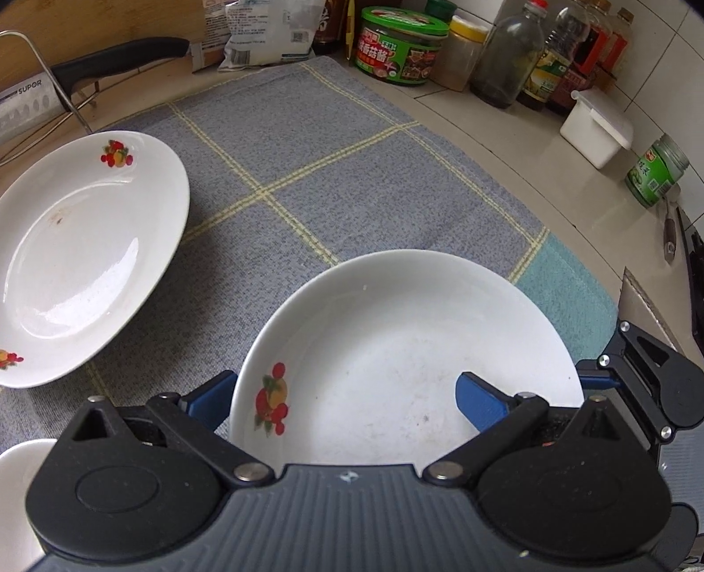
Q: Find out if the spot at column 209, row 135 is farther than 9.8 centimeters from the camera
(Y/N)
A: Y.
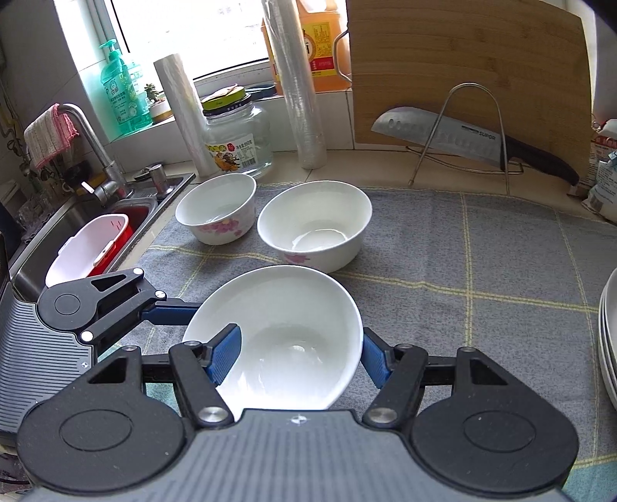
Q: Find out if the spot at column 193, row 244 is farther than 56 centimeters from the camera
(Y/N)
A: N.
